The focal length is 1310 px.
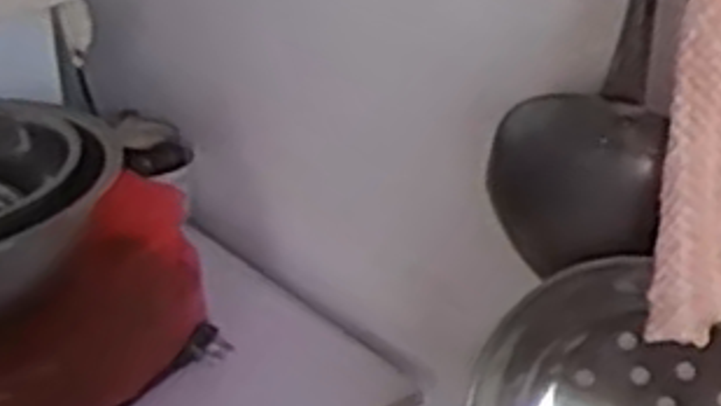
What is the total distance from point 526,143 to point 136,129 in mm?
655

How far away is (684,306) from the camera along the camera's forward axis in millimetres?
723

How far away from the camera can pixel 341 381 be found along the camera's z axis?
1212 millimetres

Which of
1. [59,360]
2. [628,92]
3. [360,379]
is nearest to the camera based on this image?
[628,92]

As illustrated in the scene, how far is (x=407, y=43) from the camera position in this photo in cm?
131.7

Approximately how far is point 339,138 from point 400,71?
0.314 ft

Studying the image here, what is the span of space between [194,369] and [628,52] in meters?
0.553

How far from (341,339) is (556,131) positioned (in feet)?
1.600

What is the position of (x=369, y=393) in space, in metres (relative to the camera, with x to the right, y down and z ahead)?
(0.009, 0.175, 1.210)

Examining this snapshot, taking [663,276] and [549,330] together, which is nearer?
[663,276]

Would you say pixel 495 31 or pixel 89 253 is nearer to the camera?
pixel 89 253

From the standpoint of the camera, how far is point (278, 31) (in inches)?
52.74

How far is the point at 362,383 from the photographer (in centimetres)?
121.7

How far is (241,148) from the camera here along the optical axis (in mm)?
1390

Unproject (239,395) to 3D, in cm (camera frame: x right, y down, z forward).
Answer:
(-11.0, 17.4, 118.7)

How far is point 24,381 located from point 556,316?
0.434 meters

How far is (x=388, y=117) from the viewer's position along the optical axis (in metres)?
1.349

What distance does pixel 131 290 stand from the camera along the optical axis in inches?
43.38

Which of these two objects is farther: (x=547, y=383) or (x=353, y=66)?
(x=353, y=66)

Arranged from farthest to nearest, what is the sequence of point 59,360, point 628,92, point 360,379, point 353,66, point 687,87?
point 353,66
point 360,379
point 59,360
point 628,92
point 687,87

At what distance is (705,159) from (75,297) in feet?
1.834

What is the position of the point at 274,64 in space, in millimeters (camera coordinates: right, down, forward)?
(-89, -144, 1355)

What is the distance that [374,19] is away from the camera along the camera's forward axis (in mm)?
1314
